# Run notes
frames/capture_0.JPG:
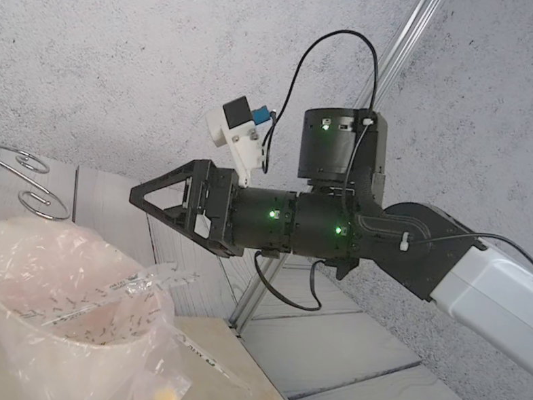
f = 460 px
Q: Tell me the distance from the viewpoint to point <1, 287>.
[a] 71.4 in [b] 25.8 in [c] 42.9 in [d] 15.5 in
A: [d] 15.5 in
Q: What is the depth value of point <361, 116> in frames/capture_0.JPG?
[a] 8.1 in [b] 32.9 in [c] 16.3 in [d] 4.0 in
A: [c] 16.3 in
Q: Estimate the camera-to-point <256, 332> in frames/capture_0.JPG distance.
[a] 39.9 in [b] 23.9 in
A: [a] 39.9 in
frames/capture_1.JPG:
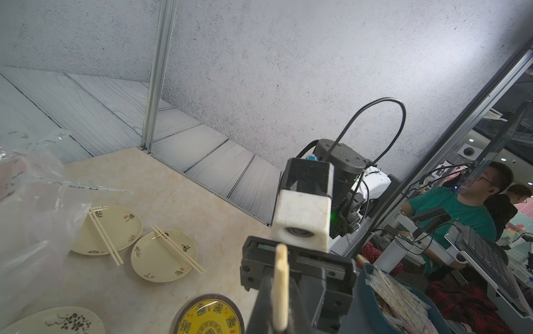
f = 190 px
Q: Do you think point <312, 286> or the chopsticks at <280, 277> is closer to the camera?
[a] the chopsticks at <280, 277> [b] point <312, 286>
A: [a] the chopsticks at <280, 277>
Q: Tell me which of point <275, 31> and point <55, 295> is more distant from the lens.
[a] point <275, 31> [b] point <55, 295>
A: [a] point <275, 31>
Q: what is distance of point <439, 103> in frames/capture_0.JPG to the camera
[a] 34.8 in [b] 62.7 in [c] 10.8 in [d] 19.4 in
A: [a] 34.8 in
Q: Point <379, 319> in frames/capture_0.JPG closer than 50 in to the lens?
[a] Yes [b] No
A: [a] Yes
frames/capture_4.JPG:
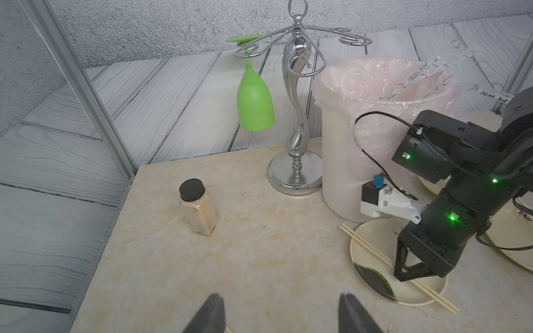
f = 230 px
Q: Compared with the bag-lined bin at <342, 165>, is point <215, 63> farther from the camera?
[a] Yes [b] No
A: [a] Yes
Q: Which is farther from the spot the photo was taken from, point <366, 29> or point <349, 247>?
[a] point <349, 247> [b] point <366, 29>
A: [b] point <366, 29>
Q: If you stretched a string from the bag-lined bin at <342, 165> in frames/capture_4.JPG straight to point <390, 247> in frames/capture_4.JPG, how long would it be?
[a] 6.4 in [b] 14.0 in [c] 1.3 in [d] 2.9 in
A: [a] 6.4 in
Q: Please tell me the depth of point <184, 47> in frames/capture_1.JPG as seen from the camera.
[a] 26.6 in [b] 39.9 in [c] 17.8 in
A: [a] 26.6 in
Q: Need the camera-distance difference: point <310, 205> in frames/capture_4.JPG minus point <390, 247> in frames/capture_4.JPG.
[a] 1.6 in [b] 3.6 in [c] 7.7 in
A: [b] 3.6 in
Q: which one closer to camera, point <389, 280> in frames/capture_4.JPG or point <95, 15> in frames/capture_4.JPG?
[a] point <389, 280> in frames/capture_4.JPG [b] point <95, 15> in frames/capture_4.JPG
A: [a] point <389, 280> in frames/capture_4.JPG
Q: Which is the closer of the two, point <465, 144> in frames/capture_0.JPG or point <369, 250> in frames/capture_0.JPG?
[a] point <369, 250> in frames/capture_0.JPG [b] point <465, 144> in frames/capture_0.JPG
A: [a] point <369, 250> in frames/capture_0.JPG
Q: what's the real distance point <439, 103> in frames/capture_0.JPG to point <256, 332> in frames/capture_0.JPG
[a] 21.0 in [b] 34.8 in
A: [a] 21.0 in
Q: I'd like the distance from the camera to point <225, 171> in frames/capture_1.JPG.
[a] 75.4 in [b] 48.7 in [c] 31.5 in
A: [c] 31.5 in
